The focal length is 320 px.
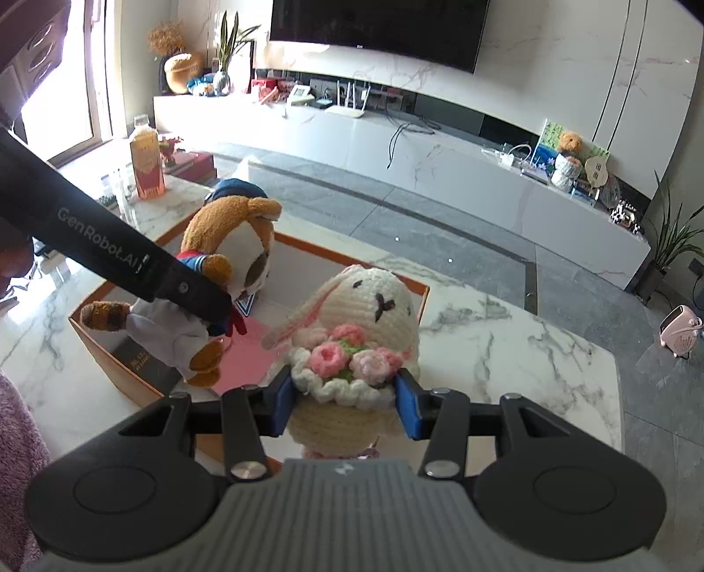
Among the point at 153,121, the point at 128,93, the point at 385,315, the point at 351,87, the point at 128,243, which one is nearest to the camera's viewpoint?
the point at 128,243

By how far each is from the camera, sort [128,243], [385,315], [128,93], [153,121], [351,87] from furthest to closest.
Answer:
[153,121]
[128,93]
[351,87]
[385,315]
[128,243]

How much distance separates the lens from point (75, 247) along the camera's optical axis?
0.233 ft

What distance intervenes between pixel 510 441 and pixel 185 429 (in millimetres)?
77

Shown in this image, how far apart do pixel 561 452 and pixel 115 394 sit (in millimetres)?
405

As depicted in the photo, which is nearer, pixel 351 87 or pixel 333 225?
pixel 333 225

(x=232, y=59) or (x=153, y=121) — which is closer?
(x=232, y=59)

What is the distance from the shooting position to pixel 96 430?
26.3cm

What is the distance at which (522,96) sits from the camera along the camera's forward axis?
1.256 meters

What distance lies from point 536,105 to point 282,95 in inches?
57.08

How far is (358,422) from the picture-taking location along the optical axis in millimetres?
123

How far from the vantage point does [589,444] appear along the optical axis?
0.178 ft

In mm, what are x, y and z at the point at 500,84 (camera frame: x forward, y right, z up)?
(1271, 774, 1060)

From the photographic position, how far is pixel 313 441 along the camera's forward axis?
126 millimetres

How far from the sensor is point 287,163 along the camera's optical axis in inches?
67.78

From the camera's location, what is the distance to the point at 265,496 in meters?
0.049

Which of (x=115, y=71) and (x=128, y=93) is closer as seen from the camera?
(x=115, y=71)

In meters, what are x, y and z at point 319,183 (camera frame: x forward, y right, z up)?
(1.584, -0.135, 0.562)

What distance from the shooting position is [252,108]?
5.544 feet

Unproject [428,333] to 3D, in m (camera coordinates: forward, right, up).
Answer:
(0.430, 0.110, -0.050)

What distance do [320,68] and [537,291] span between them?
1.685 meters

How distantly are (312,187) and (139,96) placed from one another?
1885 mm

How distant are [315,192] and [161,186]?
989mm
